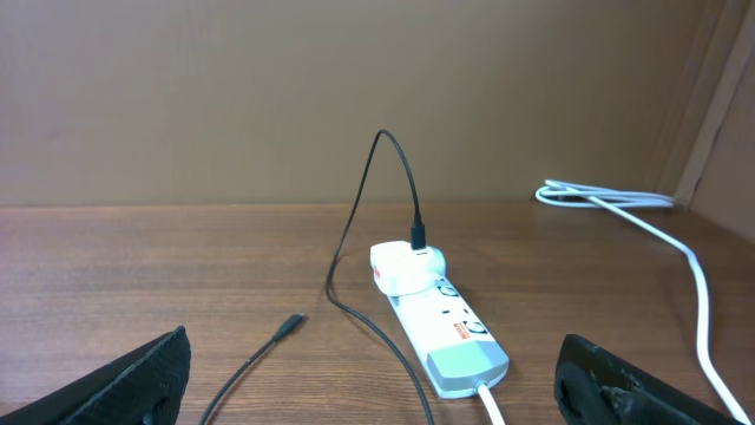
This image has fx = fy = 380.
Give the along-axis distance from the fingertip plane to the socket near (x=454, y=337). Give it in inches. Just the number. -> 6.9
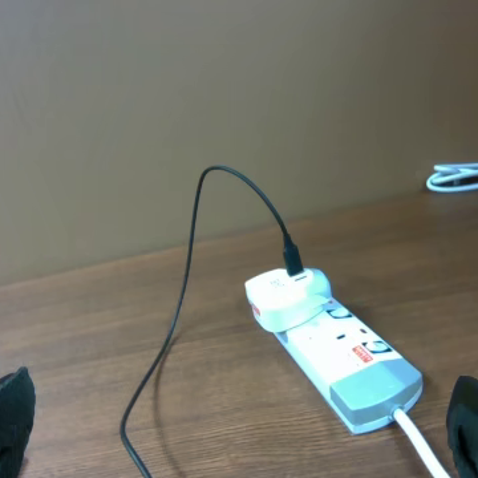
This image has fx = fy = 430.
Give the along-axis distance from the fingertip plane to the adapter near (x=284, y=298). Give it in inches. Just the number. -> 9.4
